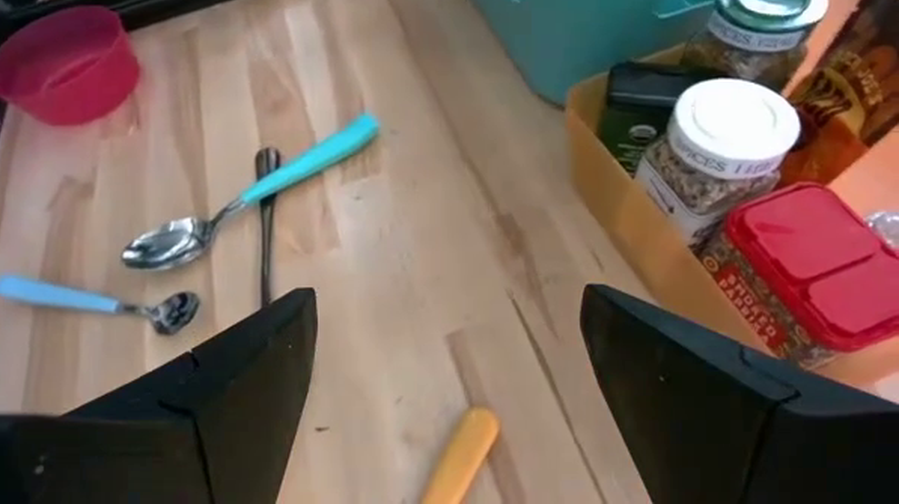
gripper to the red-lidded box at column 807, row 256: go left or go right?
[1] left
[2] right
[2]
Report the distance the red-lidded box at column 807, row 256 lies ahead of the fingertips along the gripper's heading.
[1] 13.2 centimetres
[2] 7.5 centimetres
[2]
